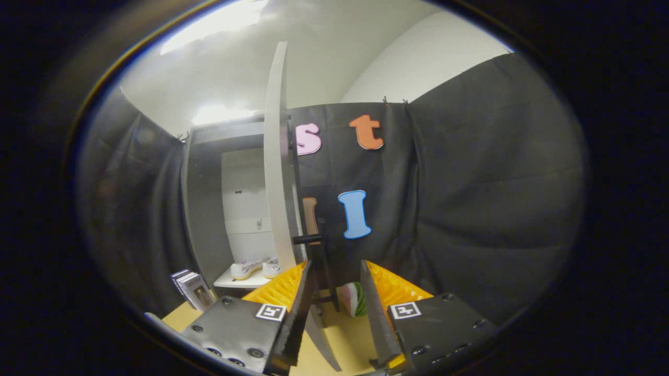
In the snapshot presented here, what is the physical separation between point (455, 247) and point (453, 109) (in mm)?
796

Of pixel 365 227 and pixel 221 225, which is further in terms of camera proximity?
pixel 365 227

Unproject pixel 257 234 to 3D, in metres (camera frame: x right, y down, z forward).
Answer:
(-0.365, 0.204, 0.686)

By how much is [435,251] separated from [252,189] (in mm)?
1007

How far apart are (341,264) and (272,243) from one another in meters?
0.462

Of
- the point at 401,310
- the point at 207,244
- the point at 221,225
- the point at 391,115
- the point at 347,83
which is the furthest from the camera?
the point at 347,83

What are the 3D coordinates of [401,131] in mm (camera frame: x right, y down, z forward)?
(383, -447, 936)

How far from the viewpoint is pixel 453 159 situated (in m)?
0.681

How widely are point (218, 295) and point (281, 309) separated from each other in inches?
23.81

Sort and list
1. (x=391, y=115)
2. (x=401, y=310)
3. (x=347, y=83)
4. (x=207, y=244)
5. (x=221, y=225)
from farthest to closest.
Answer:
(x=347, y=83), (x=391, y=115), (x=221, y=225), (x=207, y=244), (x=401, y=310)

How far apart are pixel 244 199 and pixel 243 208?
4.6cm

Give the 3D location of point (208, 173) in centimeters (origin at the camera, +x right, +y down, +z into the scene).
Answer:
(-51.4, -9.8, 52.5)

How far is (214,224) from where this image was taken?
533 millimetres

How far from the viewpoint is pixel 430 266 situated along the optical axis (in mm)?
811

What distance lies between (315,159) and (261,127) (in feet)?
1.632

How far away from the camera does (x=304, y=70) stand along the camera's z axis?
1291mm

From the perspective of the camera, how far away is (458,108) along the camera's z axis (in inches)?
22.83

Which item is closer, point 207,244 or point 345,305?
point 207,244

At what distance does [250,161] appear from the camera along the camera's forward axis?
2.327ft

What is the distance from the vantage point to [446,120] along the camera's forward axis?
676 millimetres

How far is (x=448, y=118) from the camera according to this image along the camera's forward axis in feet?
2.162

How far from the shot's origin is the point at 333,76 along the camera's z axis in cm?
146.9

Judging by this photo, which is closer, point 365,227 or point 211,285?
point 211,285
